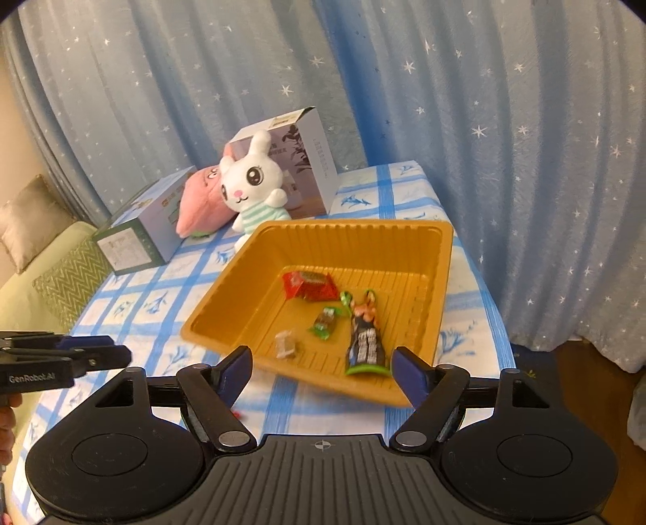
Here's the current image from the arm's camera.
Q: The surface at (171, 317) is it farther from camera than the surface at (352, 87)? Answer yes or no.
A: no
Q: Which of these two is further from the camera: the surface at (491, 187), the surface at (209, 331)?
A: the surface at (491, 187)
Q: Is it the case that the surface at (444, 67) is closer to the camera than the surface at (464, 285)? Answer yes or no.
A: no
